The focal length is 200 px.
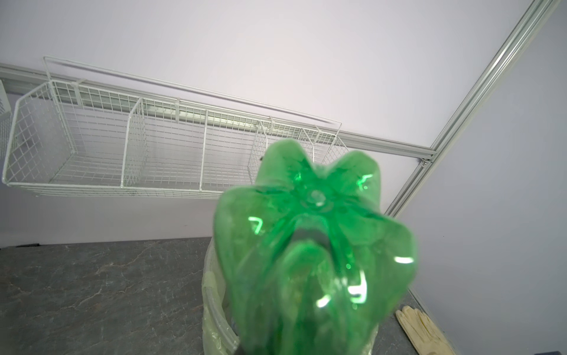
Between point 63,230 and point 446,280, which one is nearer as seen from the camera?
point 63,230

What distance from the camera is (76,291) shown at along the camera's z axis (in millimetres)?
432

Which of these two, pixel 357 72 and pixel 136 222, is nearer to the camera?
pixel 357 72

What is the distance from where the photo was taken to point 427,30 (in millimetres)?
475

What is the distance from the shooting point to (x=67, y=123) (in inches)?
14.36

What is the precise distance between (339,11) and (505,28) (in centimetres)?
50.7

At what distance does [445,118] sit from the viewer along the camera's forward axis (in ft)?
2.15

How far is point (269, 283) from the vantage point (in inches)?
2.62

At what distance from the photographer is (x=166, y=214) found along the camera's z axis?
0.55 m

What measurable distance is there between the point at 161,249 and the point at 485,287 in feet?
3.08

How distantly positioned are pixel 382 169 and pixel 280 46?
52.1 centimetres

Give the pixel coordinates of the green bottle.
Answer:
(313, 246)

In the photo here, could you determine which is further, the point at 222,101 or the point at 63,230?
the point at 63,230

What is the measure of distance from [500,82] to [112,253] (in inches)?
45.79

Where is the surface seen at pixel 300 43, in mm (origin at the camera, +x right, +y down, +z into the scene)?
(27, -253, 413)

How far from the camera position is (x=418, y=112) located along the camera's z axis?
608 mm

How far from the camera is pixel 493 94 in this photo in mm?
596

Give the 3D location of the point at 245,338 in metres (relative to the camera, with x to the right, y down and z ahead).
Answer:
(-0.013, 0.049, 0.063)
